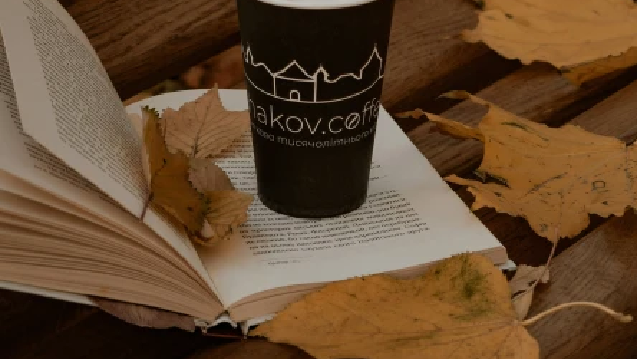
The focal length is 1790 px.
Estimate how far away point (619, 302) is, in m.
0.822
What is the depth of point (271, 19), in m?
0.803
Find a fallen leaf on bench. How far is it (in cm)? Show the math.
Location: (428, 329)
Endpoints: (261, 326), (629, 320)
Apparent span = sqrt((629 - 261)**2 + (326 - 320)**2) = 368 px
Real span ~ 16.0 cm
Depth = focal length * real span / apparent span = 1790 * 16.0 / 368 = 77.8 cm
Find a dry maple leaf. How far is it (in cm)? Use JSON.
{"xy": [564, 171], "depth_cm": 87.8}
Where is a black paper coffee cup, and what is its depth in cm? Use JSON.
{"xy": [313, 68], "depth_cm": 80.8}
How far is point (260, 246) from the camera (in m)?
0.831
